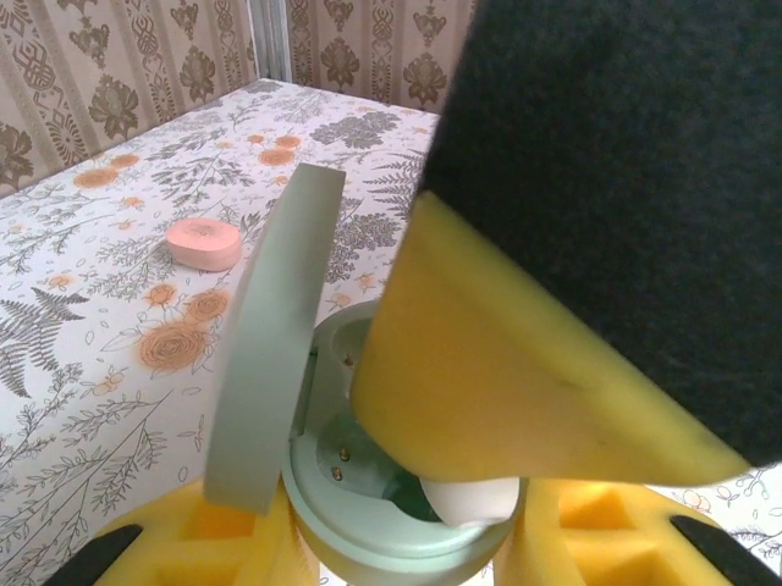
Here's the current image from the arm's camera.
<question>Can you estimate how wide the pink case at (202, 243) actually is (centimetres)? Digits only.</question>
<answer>5.4</answer>
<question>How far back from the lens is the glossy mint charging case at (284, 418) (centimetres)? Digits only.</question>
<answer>5.6</answer>
